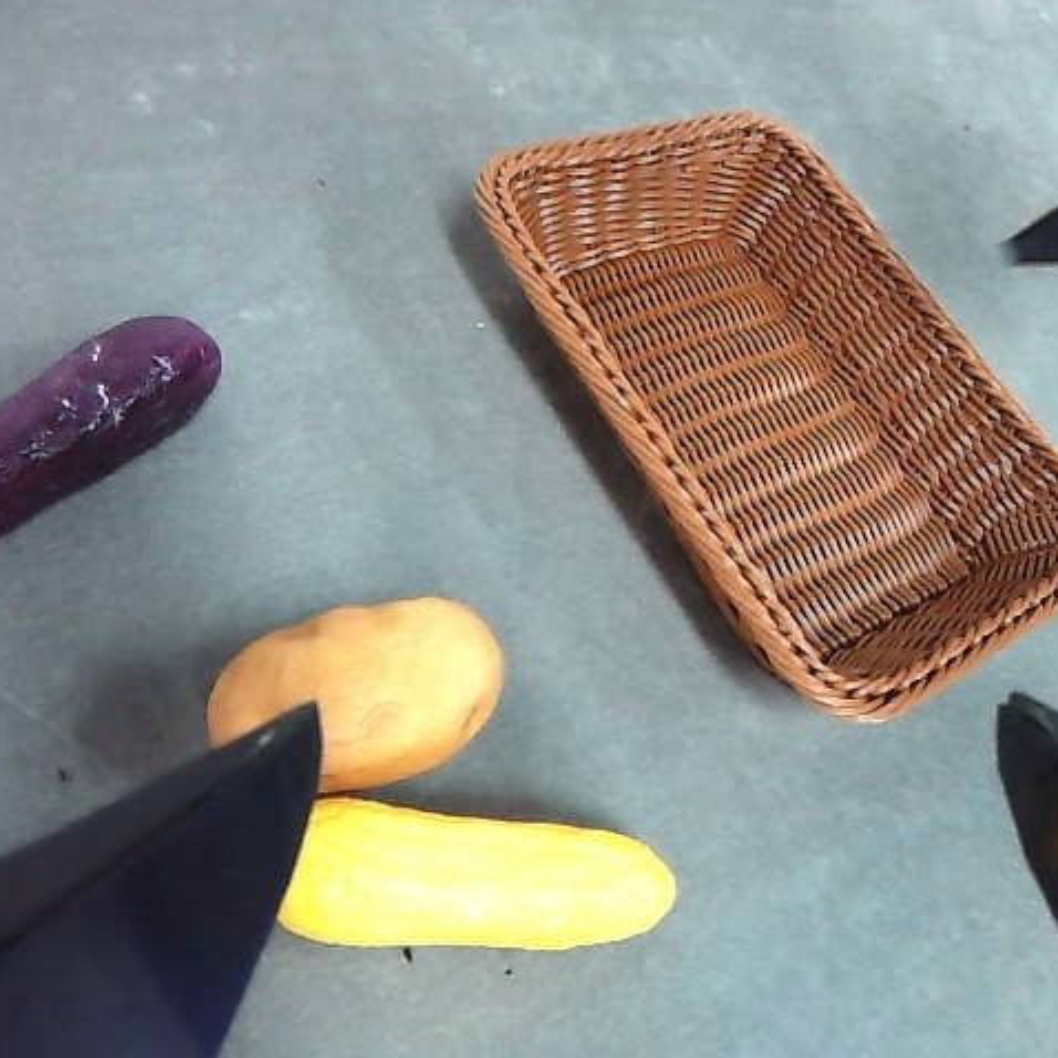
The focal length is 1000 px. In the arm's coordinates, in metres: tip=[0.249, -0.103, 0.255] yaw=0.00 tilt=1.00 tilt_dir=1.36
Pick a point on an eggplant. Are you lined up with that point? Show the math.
Eggplant: pixel (69, 428)
Spot straight below the gripper: (435, 1026)
Gap right in the picture ≈ -0.153 m
Gap up in the picture ≈ 0.175 m
Picture right, in the arm's axes = (cos(yaw), sin(yaw)) = (cos(0.00), sin(0.00)) = (1.000, 0.000)
Picture up, in the arm's axes = (-sin(yaw), cos(yaw)) = (0.000, 1.000)
Move = gap right · picture right + gap up · picture up = -0.153 · (1.000, 0.000) + 0.175 · (0.000, 1.000) = (-0.153, 0.175) m
New position = tip + move = (0.249, -0.103) + (-0.153, 0.175) = (0.096, 0.072) m
Distance to move = √((-0.153)² + 0.175²) = 0.232 m
Lined up (within 0.02 m)? 0.232 ≥ 0.02, so no
